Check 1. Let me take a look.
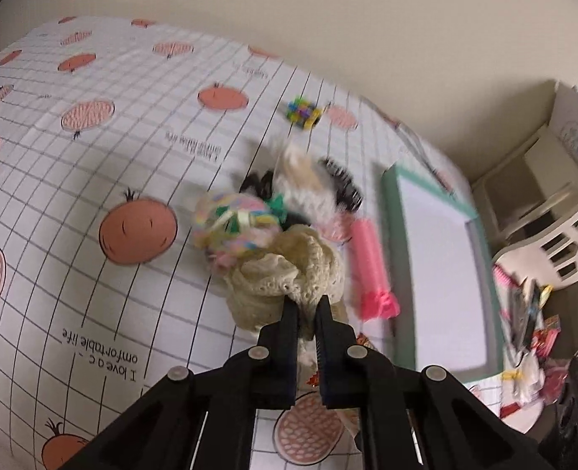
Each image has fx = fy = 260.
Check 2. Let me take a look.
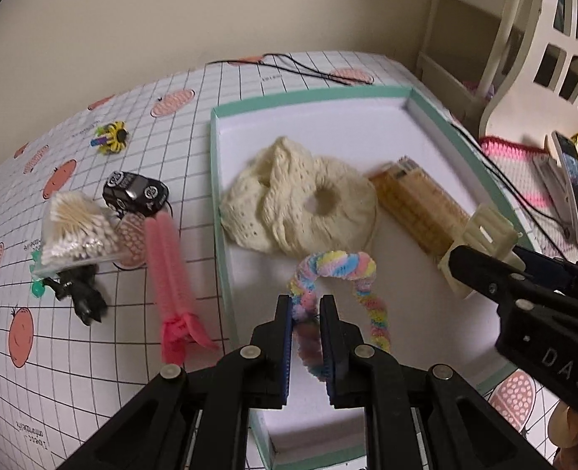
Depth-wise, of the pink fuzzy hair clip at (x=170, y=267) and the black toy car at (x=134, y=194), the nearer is the pink fuzzy hair clip.
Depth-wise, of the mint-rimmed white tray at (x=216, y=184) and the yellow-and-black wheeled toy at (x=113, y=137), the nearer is the mint-rimmed white tray.
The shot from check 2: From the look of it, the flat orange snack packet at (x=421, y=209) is 16cm from the camera.
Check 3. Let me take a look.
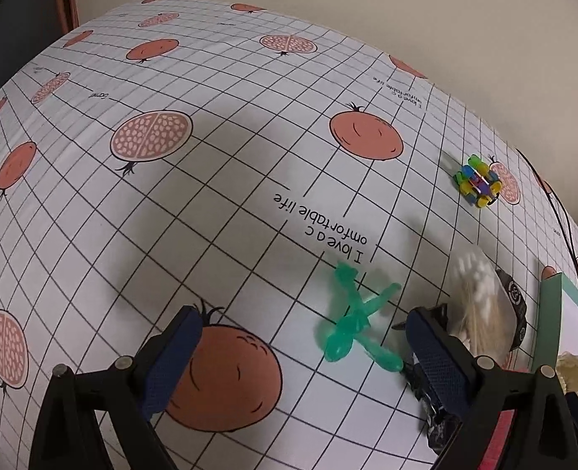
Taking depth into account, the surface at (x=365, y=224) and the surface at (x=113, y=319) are 17cm apart.
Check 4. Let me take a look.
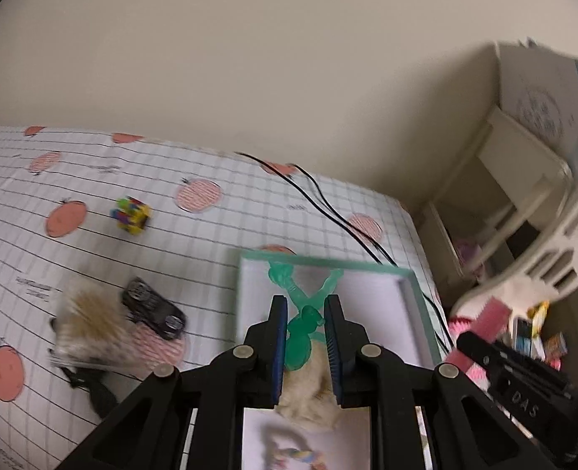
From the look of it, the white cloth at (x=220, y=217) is 33cm from the camera.
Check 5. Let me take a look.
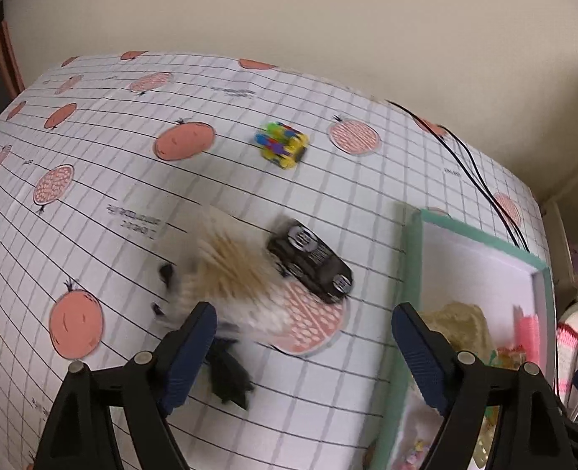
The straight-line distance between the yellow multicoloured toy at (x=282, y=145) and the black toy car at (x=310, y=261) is 11cm.
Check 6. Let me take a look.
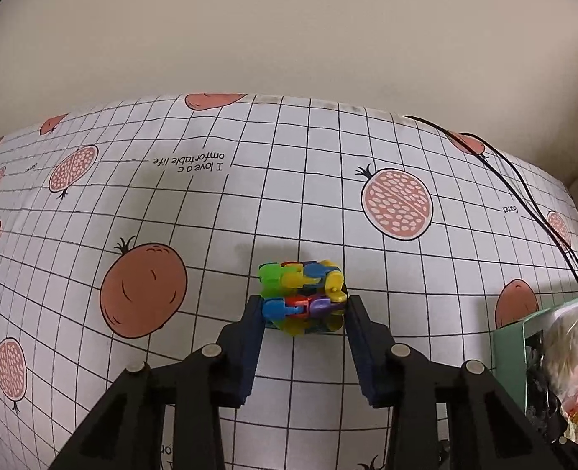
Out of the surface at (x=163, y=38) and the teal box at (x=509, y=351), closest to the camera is the teal box at (x=509, y=351).
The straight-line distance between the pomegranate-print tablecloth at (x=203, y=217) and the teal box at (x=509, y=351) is 24cm.
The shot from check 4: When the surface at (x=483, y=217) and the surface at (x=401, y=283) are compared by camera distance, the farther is the surface at (x=483, y=217).
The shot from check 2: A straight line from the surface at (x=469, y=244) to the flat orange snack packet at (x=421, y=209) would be 5cm long.
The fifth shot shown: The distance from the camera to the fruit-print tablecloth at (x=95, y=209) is 20cm.
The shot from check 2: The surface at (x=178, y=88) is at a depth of 32cm.
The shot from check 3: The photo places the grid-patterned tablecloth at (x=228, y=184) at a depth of 16cm.
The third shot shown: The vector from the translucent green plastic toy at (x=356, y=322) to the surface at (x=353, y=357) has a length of 2cm.
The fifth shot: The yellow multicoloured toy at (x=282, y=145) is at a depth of 22cm.
